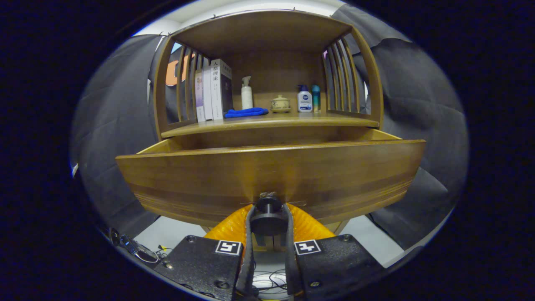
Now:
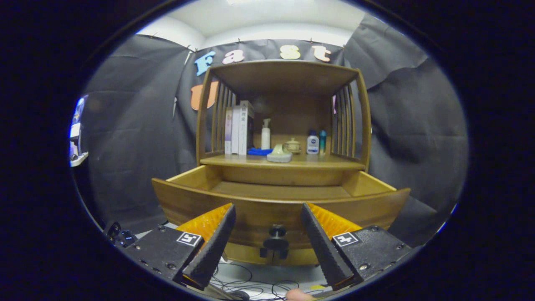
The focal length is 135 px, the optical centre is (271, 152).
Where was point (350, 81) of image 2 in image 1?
[344, 34]
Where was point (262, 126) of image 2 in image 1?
[242, 86]
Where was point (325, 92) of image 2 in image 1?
[315, 47]
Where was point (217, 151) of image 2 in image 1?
[186, 121]
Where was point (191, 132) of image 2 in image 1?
[168, 110]
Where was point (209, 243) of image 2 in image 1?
on the gripper
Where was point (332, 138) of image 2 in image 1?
[328, 94]
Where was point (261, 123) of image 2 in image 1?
[240, 83]
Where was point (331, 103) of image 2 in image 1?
[322, 58]
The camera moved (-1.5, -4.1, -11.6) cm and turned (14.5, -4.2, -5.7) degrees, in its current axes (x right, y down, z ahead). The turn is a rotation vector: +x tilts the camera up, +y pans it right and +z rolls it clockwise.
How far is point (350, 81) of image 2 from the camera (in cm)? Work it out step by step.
In image 1: (344, 34)
Lens distortion: too large to triangulate
Depth ~ 41.0 cm
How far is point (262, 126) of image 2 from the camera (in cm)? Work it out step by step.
In image 1: (242, 86)
Lens distortion: too large to triangulate
Depth ~ 71.3 cm
